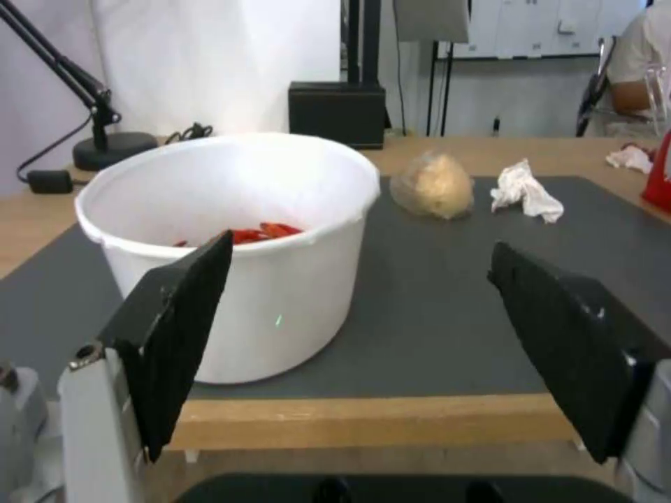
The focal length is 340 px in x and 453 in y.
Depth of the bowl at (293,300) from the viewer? 22.2 cm
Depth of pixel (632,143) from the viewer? 70.6 cm
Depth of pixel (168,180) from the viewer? 33.5 cm
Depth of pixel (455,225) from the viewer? 44.5 cm
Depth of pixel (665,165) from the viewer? 47.3 cm
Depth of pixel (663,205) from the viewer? 48.9 cm
